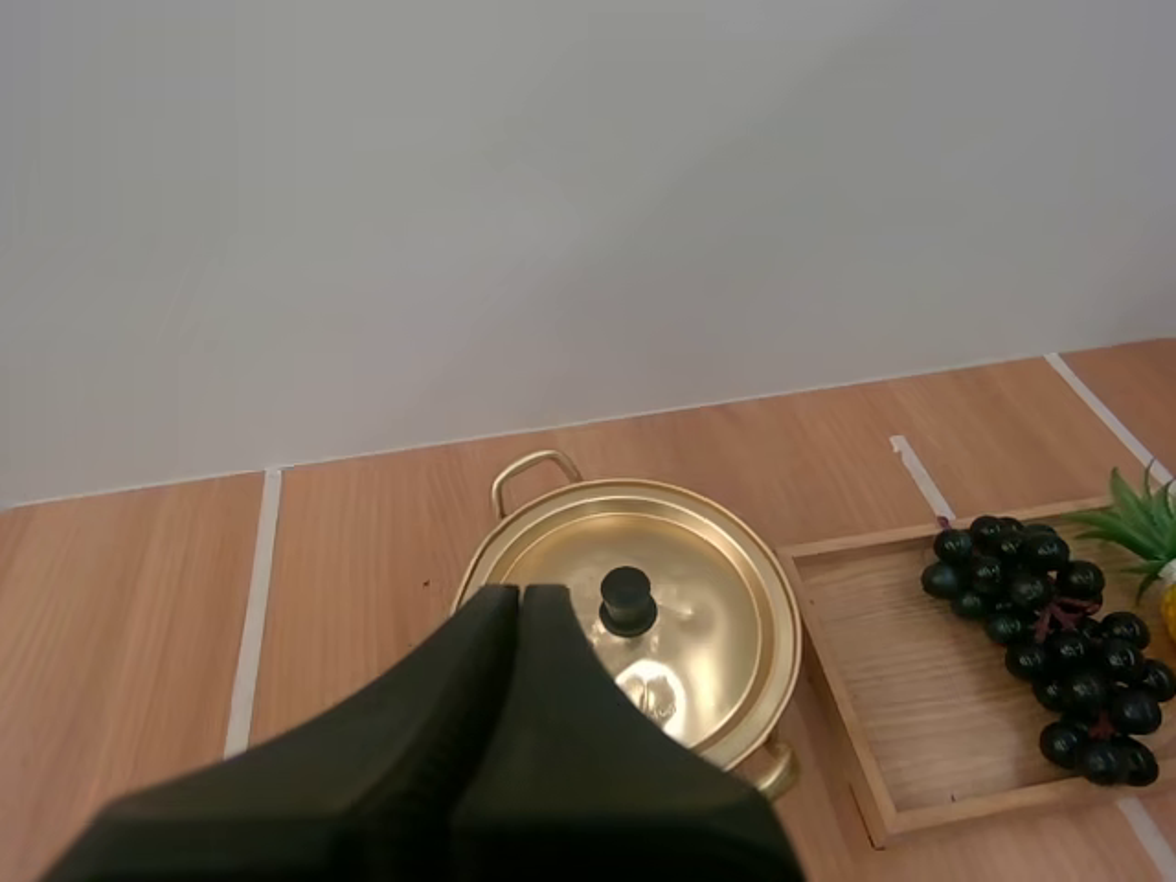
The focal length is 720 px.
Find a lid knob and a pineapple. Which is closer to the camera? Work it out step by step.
Lid knob: pixel (627, 610), depth ≈ 33.0 cm
Pineapple: pixel (1136, 522), depth ≈ 40.7 cm
Depths: 33.0 < 40.7
Closer: lid knob
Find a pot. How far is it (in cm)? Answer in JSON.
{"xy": [684, 601], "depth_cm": 35.8}
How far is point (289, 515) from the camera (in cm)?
49.2
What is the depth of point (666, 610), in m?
0.35
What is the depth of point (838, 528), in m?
0.47
